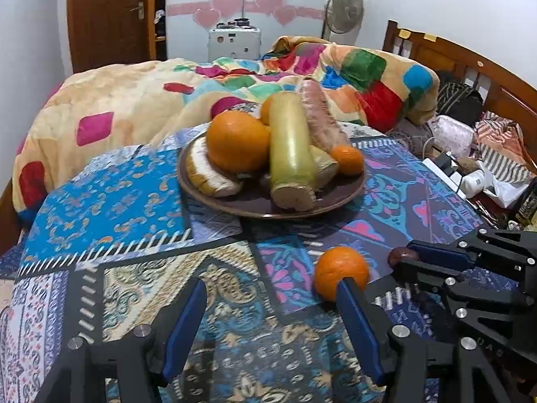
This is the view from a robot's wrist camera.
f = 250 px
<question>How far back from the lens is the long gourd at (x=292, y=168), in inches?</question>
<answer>6.7 inches</answer>
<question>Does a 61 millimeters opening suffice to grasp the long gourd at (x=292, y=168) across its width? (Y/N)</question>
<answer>Y</answer>
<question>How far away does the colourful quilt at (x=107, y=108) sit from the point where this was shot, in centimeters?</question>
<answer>42.8 centimeters</answer>
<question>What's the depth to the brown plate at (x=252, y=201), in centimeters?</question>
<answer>21.2 centimeters</answer>
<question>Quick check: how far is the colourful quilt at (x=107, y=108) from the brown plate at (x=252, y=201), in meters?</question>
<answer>0.478 meters</answer>
